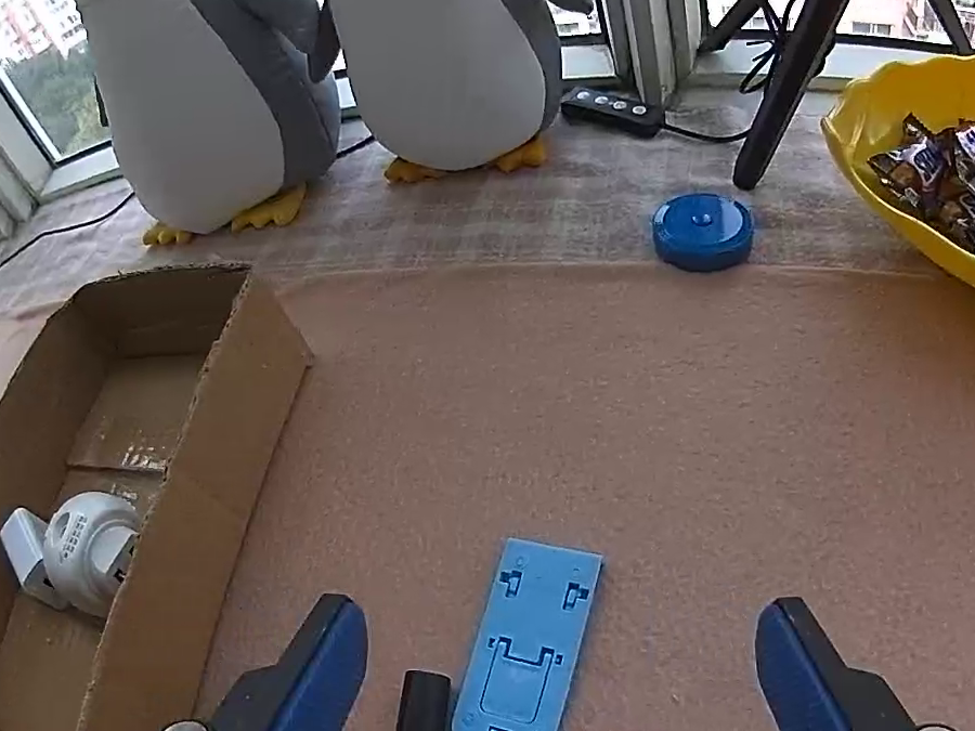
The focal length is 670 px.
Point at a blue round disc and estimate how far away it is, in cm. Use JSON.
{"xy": [703, 231], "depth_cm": 30.3}
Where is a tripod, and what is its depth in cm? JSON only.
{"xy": [817, 3], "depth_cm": 25.6}
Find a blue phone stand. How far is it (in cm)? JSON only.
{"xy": [527, 658], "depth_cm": 21.9}
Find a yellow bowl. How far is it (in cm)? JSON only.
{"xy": [893, 177], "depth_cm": 27.1}
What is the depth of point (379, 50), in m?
0.317
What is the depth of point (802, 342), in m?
0.273
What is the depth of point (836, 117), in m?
0.280
